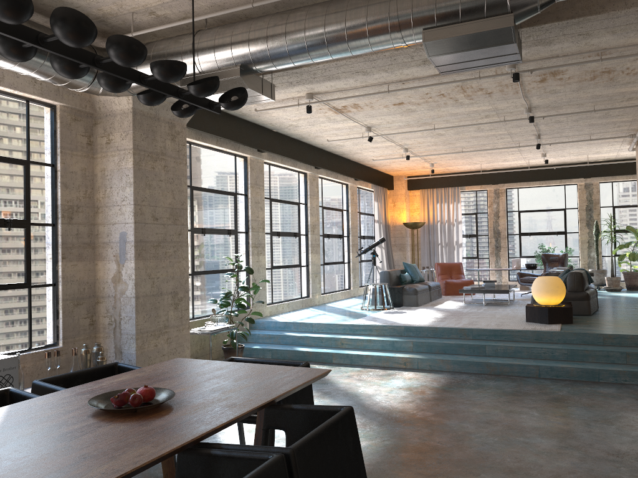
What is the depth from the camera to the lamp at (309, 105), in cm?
741.4
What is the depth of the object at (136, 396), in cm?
292.5
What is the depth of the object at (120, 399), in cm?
287.0
